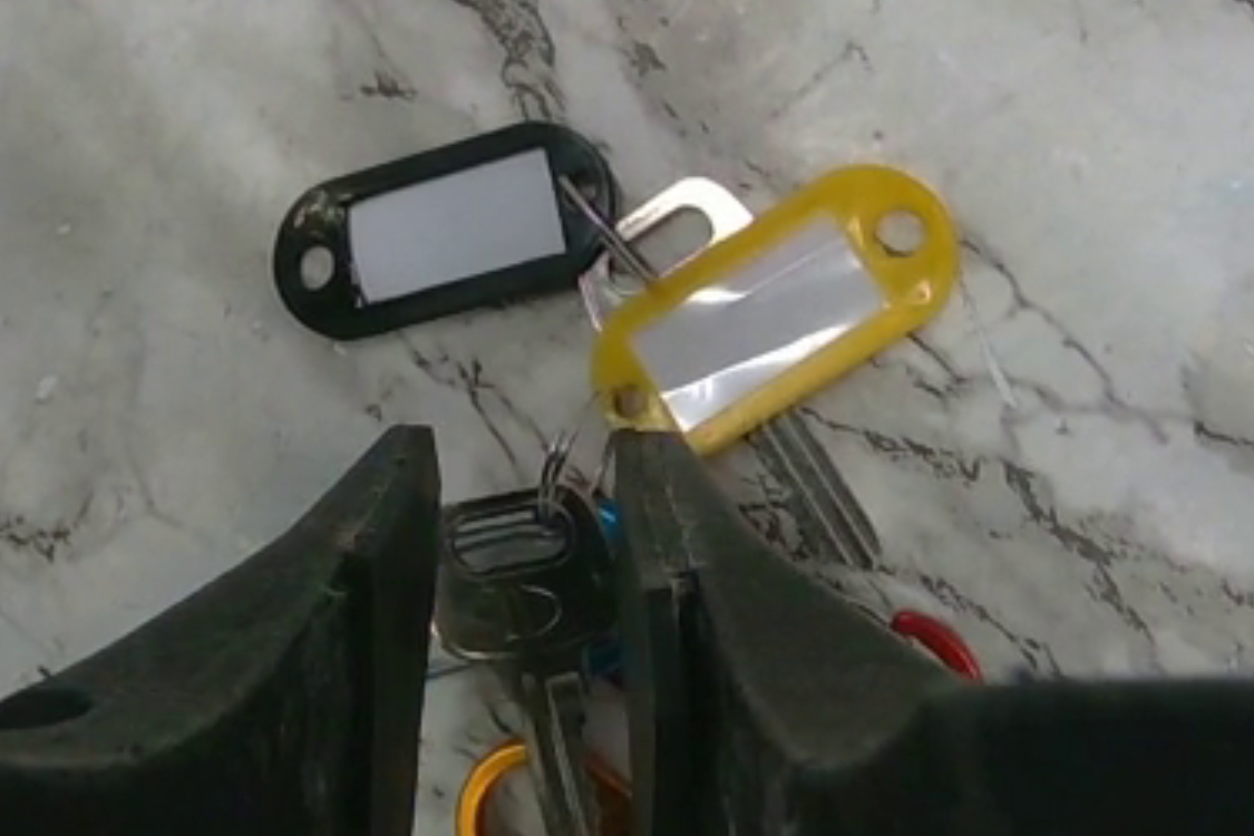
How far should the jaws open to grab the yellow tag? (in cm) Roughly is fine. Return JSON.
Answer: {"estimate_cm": 2}
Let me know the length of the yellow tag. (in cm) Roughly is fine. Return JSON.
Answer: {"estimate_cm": 5}
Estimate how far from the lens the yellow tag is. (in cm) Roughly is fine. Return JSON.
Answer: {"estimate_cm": 16}
